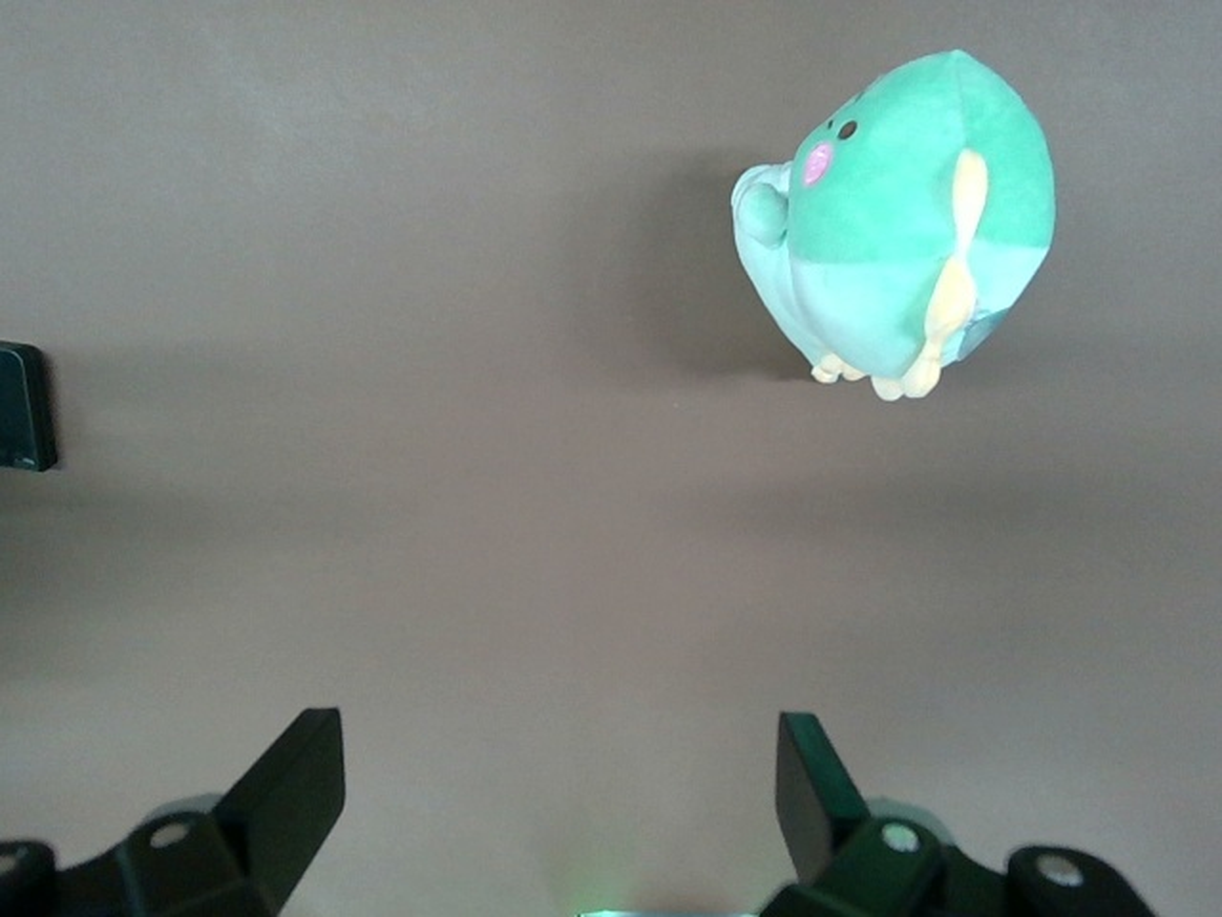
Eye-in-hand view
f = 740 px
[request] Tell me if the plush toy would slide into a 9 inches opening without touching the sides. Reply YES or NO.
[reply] YES
